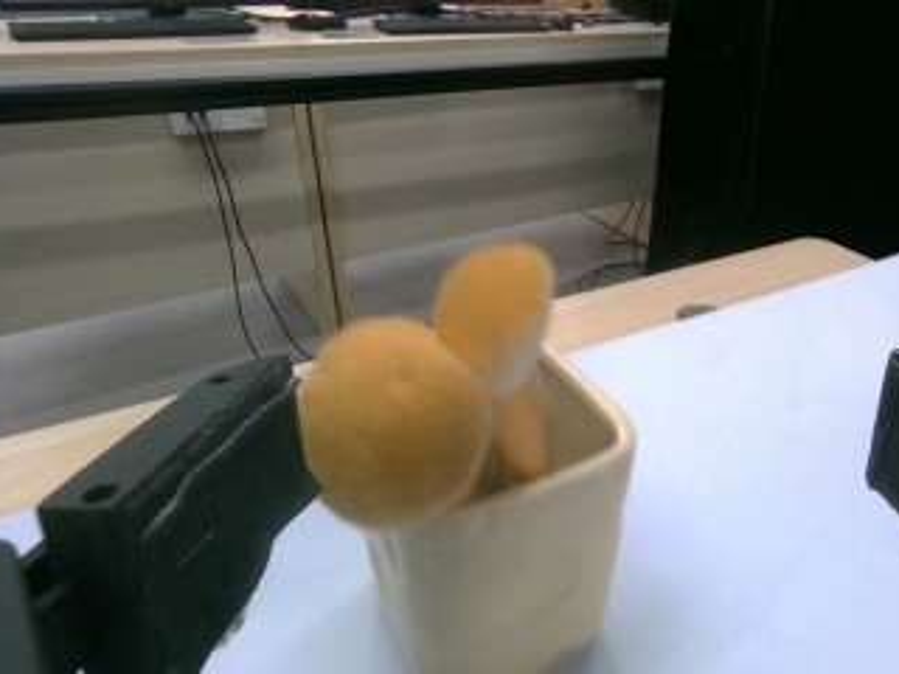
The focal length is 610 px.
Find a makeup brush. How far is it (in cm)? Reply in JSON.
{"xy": [394, 414], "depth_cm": 11.7}
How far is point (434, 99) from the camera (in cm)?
143.4
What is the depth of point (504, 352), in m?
0.141
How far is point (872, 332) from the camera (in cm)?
47.4
